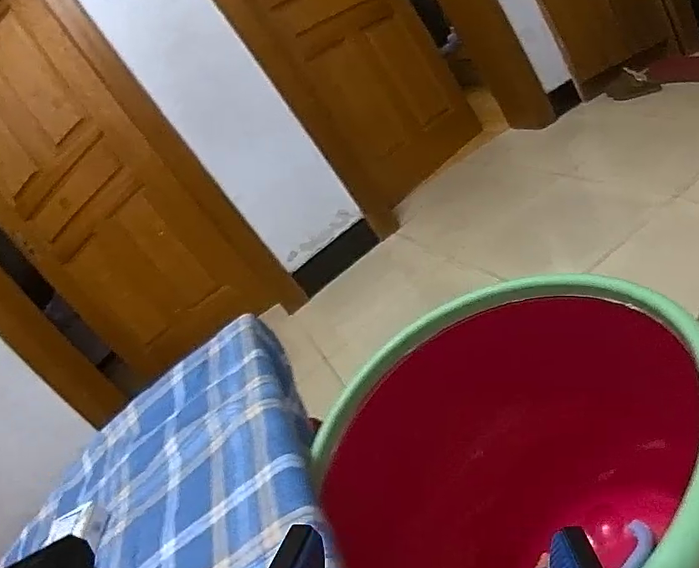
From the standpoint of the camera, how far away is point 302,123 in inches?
72.67

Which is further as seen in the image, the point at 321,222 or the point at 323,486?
the point at 321,222

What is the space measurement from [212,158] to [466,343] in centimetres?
163.4

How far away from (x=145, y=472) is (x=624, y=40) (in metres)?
2.633

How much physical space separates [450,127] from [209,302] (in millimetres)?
1374

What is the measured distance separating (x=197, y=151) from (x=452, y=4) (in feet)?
4.135

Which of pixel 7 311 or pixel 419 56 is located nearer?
pixel 7 311

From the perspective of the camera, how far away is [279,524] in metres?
0.235

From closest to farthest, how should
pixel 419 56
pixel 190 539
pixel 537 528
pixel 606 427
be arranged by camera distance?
pixel 190 539 < pixel 606 427 < pixel 537 528 < pixel 419 56

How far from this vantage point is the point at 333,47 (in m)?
2.086

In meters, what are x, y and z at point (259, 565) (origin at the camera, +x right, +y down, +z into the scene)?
(-0.048, 0.131, 0.220)

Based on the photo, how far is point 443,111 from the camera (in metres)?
2.412

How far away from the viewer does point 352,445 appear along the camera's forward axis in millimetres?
319

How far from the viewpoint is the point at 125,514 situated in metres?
0.353

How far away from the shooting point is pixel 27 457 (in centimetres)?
177.3

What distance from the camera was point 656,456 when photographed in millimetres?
309

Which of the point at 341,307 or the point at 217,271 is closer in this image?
the point at 341,307

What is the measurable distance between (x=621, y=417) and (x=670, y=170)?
4.358 ft

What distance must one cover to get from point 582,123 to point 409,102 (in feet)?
2.567

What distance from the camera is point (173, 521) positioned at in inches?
11.84

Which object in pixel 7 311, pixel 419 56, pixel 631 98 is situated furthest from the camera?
pixel 419 56

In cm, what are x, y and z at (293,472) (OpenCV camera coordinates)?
(-3.2, 9.9, 26.4)

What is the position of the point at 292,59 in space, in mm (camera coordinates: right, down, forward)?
(-241, -859, 1840)
